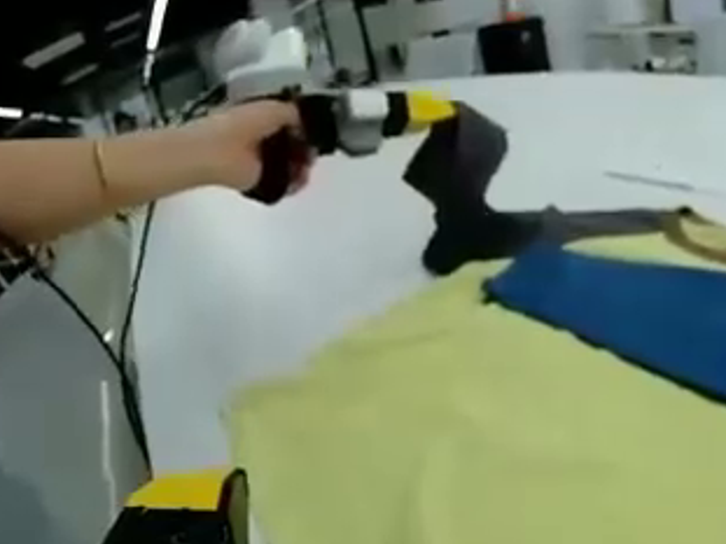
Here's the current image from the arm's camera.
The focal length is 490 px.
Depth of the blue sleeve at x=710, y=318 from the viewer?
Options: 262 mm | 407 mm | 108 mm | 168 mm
262 mm
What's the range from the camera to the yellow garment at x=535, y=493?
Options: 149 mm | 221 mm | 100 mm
221 mm
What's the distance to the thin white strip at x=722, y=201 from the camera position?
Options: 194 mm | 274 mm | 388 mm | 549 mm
388 mm
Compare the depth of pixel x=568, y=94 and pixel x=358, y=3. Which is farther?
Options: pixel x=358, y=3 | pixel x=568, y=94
pixel x=358, y=3
